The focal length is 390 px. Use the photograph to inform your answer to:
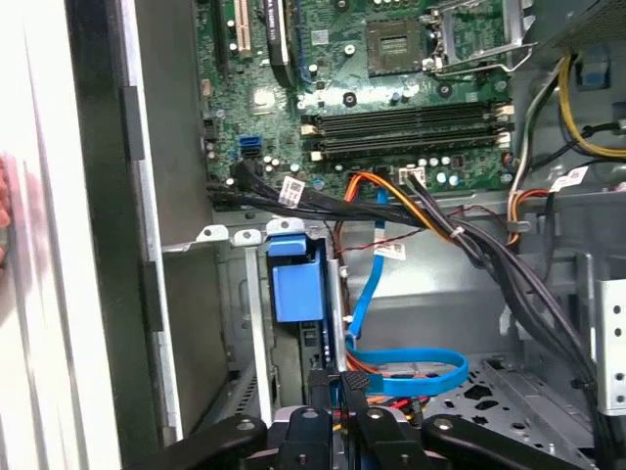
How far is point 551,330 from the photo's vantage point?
0.21 m

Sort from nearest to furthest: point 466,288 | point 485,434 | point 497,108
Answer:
point 485,434, point 497,108, point 466,288

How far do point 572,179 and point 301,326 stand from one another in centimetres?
18.8

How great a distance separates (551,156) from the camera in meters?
0.31

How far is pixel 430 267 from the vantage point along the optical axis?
332mm

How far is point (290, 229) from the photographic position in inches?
6.93

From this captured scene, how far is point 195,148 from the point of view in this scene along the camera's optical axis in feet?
0.94

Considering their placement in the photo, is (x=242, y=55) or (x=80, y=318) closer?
(x=242, y=55)

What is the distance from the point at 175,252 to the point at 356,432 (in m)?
0.12

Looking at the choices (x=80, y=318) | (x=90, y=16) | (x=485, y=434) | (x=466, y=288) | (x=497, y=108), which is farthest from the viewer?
(x=80, y=318)

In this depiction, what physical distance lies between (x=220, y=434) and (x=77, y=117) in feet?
0.47

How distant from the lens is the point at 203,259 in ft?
0.99

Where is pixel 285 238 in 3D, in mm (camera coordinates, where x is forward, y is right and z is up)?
(178, -12, 0)

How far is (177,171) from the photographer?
247 millimetres

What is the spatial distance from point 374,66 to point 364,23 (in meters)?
0.04

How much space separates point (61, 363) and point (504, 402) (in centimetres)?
37.8

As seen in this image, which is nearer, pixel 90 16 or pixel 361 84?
pixel 90 16

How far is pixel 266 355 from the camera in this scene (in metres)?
0.19

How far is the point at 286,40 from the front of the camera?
9.55 inches

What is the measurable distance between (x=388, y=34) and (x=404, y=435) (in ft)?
0.97

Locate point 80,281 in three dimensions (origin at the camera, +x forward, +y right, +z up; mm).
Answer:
(352, -210, -38)

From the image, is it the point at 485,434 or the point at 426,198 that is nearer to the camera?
the point at 485,434

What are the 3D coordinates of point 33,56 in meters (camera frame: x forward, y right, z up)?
(0.343, -0.247, 0.163)
